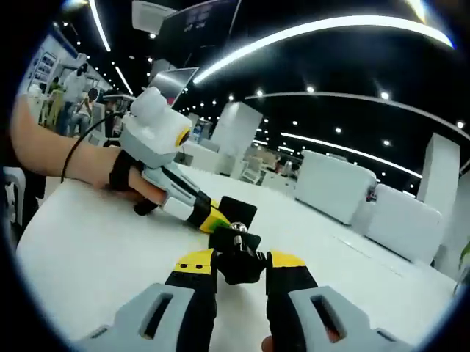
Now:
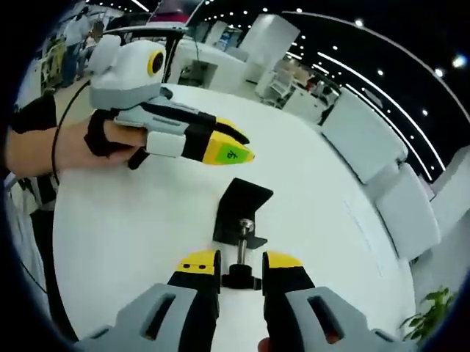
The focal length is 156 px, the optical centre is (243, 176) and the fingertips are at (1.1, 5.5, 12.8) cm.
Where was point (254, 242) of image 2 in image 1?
[250, 237]
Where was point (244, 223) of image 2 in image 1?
[237, 225]
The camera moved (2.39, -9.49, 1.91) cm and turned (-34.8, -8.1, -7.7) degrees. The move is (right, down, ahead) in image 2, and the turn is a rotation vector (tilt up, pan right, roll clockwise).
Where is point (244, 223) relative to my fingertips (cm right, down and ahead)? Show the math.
Same point in image 1: (237, 225)
Lens distortion: small
Corrected for the turn = (237, 225) rotated by (34.8, 8.1, 7.7) degrees = (260, 128)
Parallax in y = 128 − 223 = -95 px
Pixels from centre = 128 − 176 = -48 px
Depth = (focal length × move down − pixels from centre × move ahead) / parallax = (156 × (-9.49) − (-48) × 1.91) / (-95) = (-1480.44 − (-91.68)) / (-95) = -1388.76 / (-95) = 14.6 cm
Right of the camera = (x − centre x) × depth / focal length = (244 − 243) × 14.6 / 156 = 0.1 cm
Down from the camera = (y − centre y) × depth / focal length = (223 − 176) × 14.6 / 156 = 4.4 cm
Offset = (right, down, depth) − fingertips = (0.1, 4.4, 14.6) − (1.1, 5.5, 12.8) = (-1.0, -1.1, 1.8) cm
Between the fingers? no
